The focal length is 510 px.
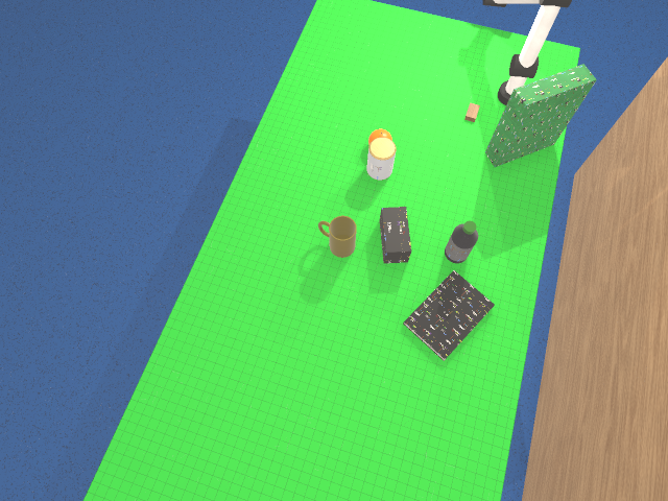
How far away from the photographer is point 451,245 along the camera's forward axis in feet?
4.304

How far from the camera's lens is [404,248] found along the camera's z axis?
130.8 cm

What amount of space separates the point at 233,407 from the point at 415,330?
48.1cm

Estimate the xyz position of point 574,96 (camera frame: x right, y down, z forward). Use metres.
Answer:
(0.608, -0.389, 1.301)

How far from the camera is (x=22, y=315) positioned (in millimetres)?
2005

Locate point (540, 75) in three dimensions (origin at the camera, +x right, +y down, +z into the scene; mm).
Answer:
(651, -552, 1625)

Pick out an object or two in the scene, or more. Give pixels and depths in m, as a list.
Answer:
- box (539, 114): 1.307 m
- can (381, 158): 1.376 m
- book (448, 314): 1.297 m

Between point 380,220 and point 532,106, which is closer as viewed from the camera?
point 532,106

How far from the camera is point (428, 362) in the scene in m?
1.267

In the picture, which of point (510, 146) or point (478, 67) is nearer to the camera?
point (510, 146)

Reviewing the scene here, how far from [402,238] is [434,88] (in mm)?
574

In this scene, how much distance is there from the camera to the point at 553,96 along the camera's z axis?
125.6cm

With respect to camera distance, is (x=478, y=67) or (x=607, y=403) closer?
(x=607, y=403)

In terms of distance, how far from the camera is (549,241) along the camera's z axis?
2119 mm

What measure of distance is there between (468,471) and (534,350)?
0.903 meters

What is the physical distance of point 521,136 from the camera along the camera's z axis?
1.378m

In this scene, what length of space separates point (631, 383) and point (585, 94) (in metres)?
0.729

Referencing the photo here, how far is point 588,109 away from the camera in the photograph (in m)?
2.387
